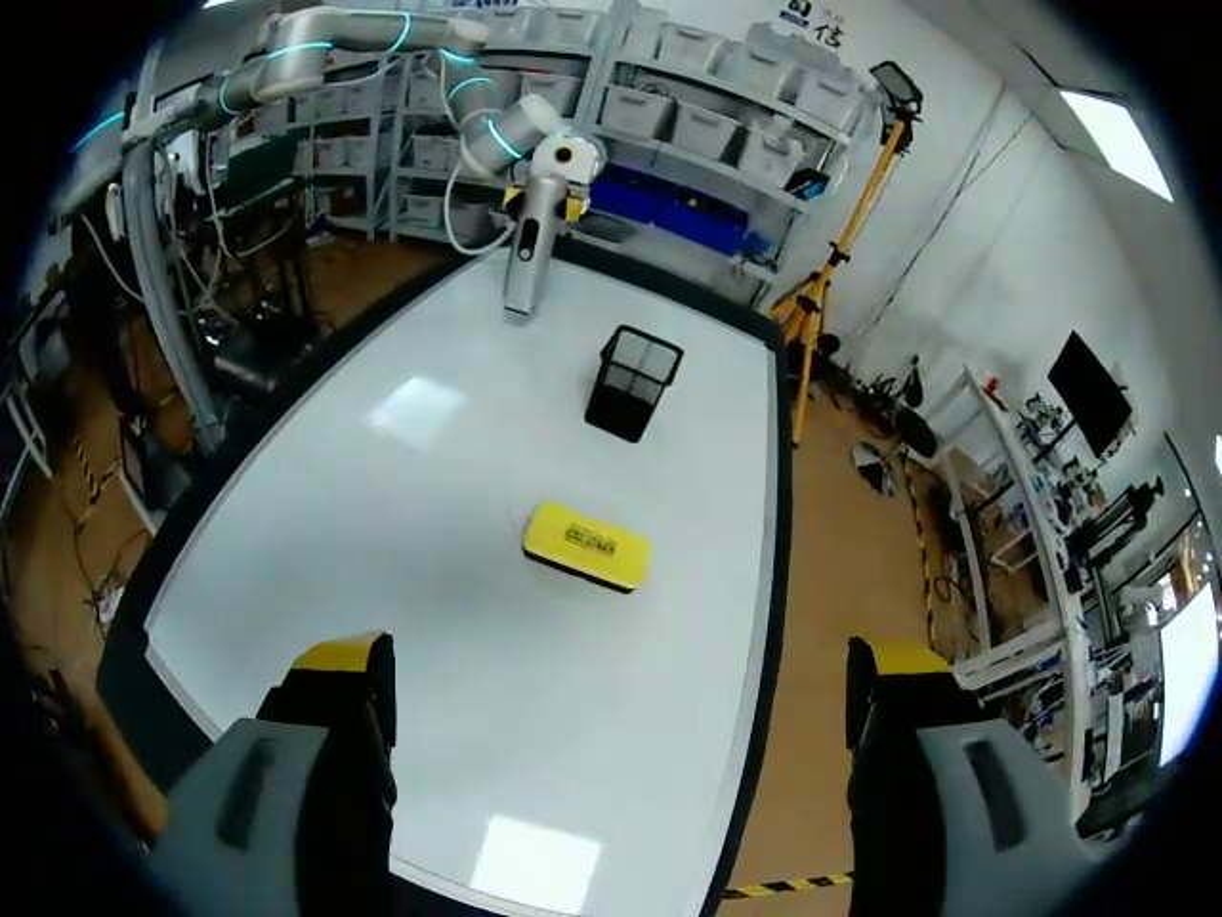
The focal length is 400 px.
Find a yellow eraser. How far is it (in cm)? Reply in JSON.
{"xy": [600, 553], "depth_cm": 34.3}
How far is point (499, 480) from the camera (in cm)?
38.9
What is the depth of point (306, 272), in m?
1.26
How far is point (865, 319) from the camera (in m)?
2.16
